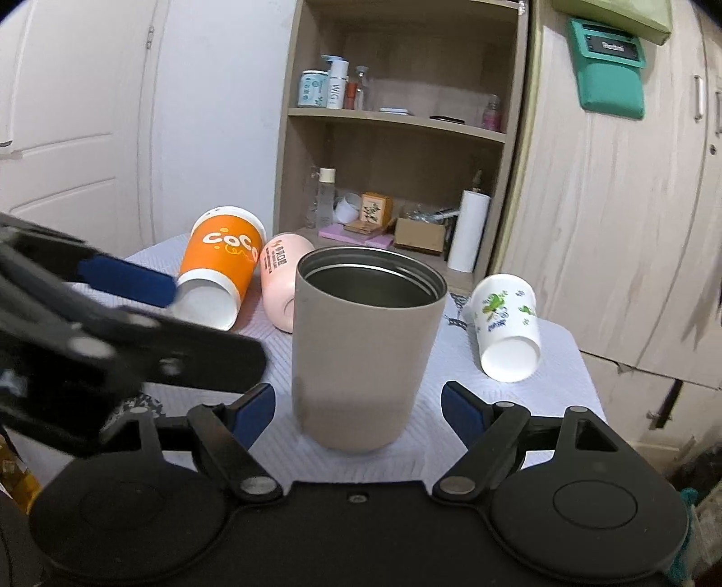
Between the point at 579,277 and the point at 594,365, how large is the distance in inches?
7.91

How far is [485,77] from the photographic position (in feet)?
2.18

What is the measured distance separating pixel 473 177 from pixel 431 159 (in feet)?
0.40

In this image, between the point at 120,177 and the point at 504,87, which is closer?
the point at 504,87

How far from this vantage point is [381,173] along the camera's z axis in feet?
2.88

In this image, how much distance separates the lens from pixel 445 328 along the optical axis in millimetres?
325

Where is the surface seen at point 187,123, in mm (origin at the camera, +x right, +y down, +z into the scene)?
(-690, -752, 1061)

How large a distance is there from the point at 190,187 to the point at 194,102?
0.36 m

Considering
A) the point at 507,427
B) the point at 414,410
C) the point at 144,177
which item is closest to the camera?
the point at 507,427

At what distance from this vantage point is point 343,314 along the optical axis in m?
0.14

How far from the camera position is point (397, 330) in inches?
5.40

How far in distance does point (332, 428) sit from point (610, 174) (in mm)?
586

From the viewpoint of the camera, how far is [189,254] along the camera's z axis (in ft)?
0.89

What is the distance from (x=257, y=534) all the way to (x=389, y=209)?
2.886 feet

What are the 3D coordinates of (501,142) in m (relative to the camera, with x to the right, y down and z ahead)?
(0.262, -0.313, 0.522)

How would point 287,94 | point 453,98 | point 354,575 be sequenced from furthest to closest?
point 453,98
point 287,94
point 354,575

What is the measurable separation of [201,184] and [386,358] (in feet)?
4.32

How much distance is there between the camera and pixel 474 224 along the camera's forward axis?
2.158 feet

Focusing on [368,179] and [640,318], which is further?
[368,179]

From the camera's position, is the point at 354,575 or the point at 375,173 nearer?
the point at 354,575

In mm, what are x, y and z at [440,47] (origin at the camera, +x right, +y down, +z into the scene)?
(214, -699, 665)

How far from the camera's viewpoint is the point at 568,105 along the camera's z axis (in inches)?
15.57

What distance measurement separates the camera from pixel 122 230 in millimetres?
1100
